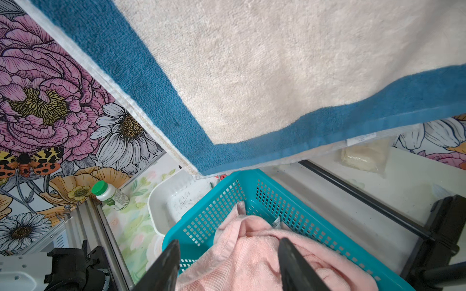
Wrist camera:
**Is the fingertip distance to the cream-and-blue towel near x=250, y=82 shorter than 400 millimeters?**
yes

